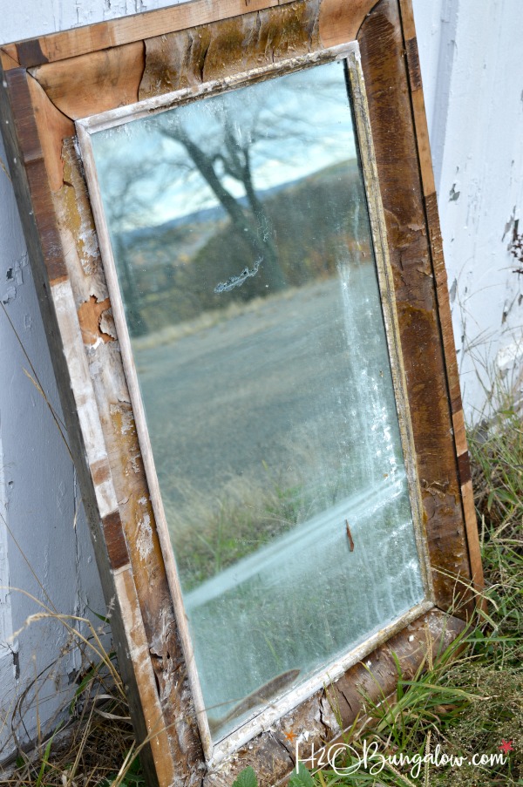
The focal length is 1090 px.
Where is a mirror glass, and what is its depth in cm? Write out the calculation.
Location: (265, 381)
Edge pixels: (228, 93), (296, 684)
Size in pixels = sqrt((296 - 228)^2 + (684 - 93)^2) = 595 px
Actual size: about 55.0 cm
Depth = focal length * actual size / size in pixels = 1090 * 55.0 / 595 = 100.8 cm
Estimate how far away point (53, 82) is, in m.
0.820
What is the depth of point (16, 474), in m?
1.014
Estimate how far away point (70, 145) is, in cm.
84.8
